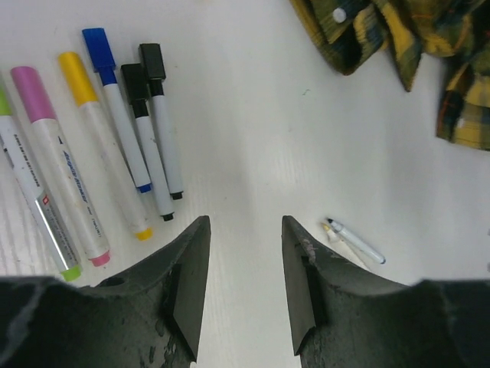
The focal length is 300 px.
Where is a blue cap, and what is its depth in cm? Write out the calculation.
Pixel: (96, 38)
Endpoints: (92, 29), (110, 83)
Size in the image = √((110 - 92)² + (83 - 29)²) = 57 px
Physical size ≈ 3.3 cm
Distance = focal length × physical size / size in the image = 300 × 3.3 / 57 = 17.4 cm
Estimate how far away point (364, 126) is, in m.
0.297
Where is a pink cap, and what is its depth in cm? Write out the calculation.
Pixel: (26, 77)
Endpoints: (21, 66), (43, 118)
Size in the image = √((43 - 21)² + (118 - 66)²) = 56 px
Physical size ≈ 3.0 cm
Distance = focal length × physical size / size in the image = 300 × 3.0 / 56 = 16.1 cm
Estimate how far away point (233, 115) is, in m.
0.232
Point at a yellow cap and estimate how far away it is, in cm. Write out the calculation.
Pixel: (72, 67)
Endpoints: (66, 52), (87, 101)
Size in the image = √((87 - 66)² + (101 - 52)²) = 53 px
Physical size ≈ 3.0 cm
Distance = focal length × physical size / size in the image = 300 × 3.0 / 53 = 17.0 cm
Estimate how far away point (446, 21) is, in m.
0.276
